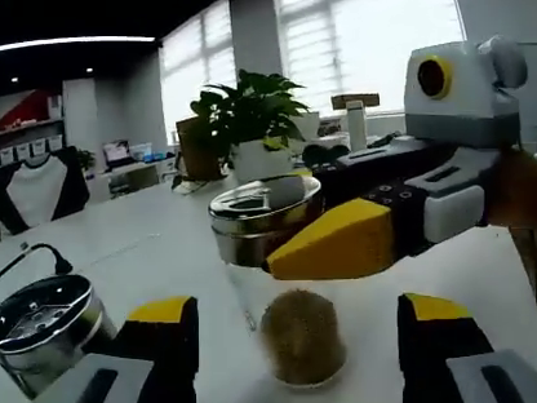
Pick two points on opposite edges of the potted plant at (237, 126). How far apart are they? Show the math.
Actual size ≈ 39.4 cm
Edge pixels: (197, 136), (305, 111)
Size in the image = √((305 − 197)² + (136 − 111)²) = 111 px
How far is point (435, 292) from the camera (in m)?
0.214
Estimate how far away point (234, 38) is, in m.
2.765
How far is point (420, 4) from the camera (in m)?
1.754
